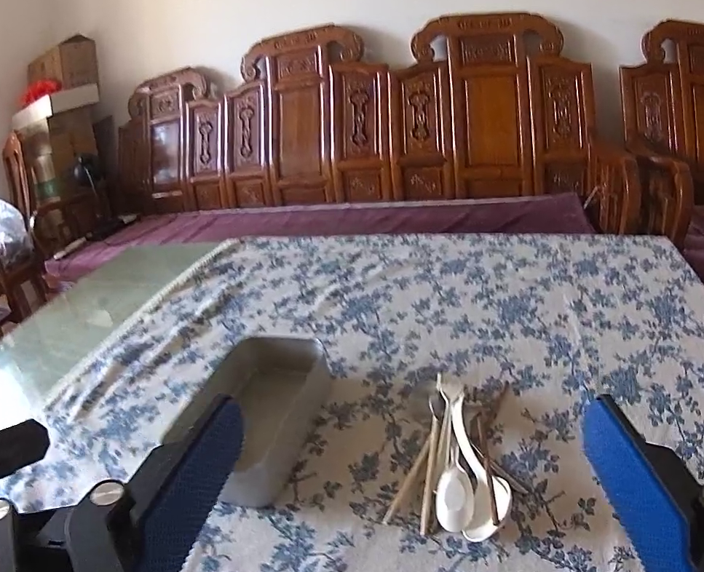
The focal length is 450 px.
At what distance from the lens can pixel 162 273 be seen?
957mm

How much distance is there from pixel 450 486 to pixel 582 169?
1285 mm

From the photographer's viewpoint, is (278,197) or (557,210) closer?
(557,210)

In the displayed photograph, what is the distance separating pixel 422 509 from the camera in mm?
348

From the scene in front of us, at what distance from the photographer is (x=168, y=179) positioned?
191.7 cm

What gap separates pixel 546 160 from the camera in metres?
1.33

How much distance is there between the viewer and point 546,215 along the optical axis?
3.939 feet

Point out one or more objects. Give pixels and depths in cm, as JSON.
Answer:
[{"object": "blue-flowered cloth", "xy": [489, 314], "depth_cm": 61.2}]

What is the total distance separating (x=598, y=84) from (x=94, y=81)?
2358 millimetres

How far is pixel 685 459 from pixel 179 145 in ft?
6.73

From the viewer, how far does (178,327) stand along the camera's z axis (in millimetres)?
712

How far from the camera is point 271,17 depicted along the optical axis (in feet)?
5.06

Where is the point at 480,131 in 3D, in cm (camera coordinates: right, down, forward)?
(42.0, -51.8, 138.9)

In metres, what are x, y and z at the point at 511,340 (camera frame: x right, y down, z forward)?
(0.202, 0.070, 0.545)

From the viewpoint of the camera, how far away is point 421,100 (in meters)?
1.44

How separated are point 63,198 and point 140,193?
40.2 cm

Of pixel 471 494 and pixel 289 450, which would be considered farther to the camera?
pixel 289 450

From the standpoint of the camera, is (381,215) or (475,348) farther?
(381,215)
